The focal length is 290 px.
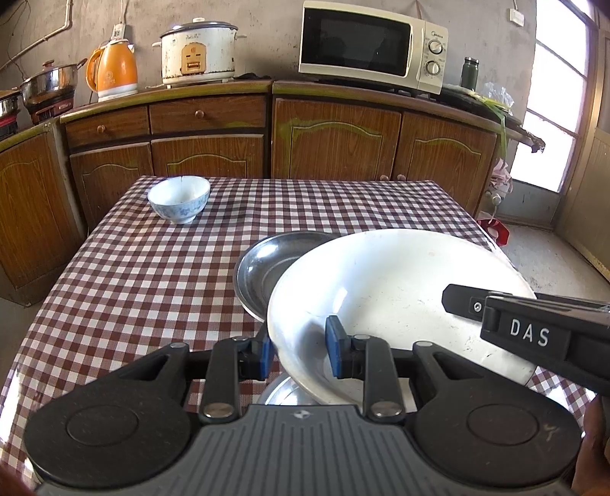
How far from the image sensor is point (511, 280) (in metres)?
0.14

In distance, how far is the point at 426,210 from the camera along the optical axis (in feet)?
2.14

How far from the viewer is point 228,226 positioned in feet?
1.74

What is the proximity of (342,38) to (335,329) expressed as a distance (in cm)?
85.6

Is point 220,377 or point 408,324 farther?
point 408,324

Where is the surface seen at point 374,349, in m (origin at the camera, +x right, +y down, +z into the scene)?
(0.025, 0.031, 0.095)

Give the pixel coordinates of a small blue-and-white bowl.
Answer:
(178, 200)

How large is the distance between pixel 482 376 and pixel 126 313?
0.42 metres

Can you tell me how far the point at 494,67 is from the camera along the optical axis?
3.094 feet

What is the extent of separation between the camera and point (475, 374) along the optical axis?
0.07 m

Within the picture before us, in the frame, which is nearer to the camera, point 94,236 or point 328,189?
point 94,236

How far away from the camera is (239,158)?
807 millimetres

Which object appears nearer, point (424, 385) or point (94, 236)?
point (424, 385)

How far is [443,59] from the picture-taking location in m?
0.65

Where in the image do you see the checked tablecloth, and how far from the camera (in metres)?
(133, 275), 0.406 metres

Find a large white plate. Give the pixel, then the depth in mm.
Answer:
[400,298], 185 mm

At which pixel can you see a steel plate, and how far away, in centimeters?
[275, 263], 44.6 centimeters

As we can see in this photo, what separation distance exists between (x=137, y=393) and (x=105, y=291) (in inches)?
16.00

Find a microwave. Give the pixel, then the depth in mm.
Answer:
[370, 47], 656 mm

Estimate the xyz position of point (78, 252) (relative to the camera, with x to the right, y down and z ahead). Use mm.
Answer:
(-430, -14, 419)

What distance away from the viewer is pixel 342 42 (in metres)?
0.65

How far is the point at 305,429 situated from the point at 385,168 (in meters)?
0.87
